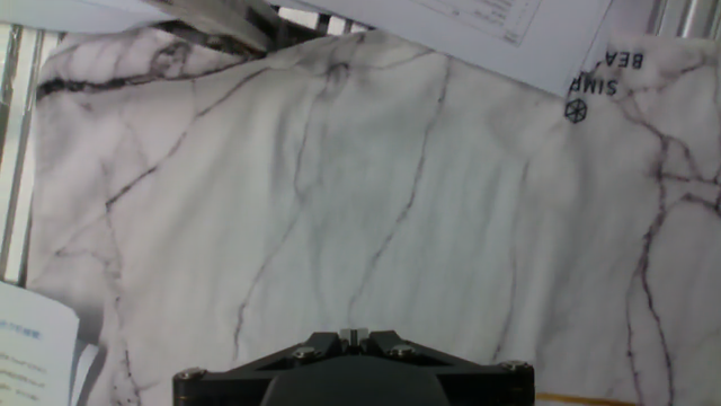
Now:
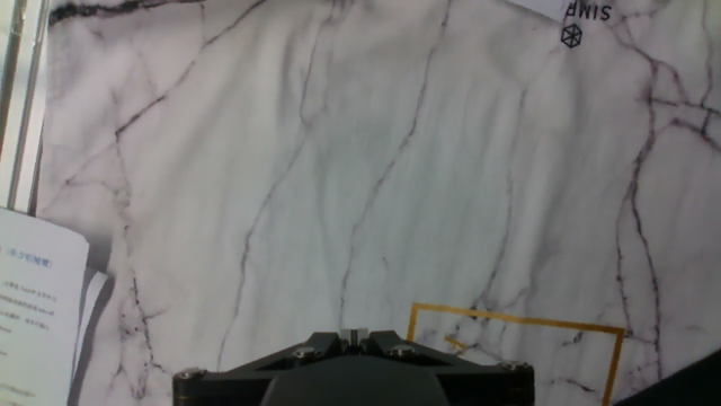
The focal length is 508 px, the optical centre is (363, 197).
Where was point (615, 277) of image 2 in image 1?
[625, 354]
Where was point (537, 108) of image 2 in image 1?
[541, 183]
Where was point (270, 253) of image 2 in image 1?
[264, 327]
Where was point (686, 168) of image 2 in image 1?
[697, 245]
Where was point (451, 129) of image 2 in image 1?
[450, 202]
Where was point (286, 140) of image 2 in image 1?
[280, 212]
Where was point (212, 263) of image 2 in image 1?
[204, 337]
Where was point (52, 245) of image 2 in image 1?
[42, 318]
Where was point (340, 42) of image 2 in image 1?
[336, 113]
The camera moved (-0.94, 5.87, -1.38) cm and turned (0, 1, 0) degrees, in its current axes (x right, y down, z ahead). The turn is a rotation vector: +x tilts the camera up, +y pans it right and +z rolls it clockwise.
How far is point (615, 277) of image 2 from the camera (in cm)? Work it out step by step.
Same point in image 1: (625, 354)
Lens distortion: small
With the camera's turn undone = (625, 354) rotated by (0, -1, 0) degrees = (614, 353)
Shift in y = 353 − 277 = 76 px
Pixels from centre = 353 − 197 = 156 px
Depth = (focal length × move down − pixels from centre × move ahead) ÷ shift = (508 × 5.87 − 156 × (-1.38)) ÷ 76 = (2981.96 − (-215.28)) ÷ 76 = 3197.24 ÷ 76 = 42.1 cm
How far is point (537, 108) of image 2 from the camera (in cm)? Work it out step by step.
Same point in image 1: (541, 183)
Lens distortion: small
With the camera's turn undone = (541, 183) rotated by (0, -1, 0) degrees = (531, 183)
Shift in y = 183 − 108 = 75 px
Pixels from centre = 183 − 197 = -14 px
Depth = (focal length × move down − pixels from centre × move ahead) ÷ shift = (508 × 5.87 − (-14) × (-1.38)) ÷ 75 = (2981.96 − 19.32) ÷ 75 = 2962.64 ÷ 75 = 39.5 cm
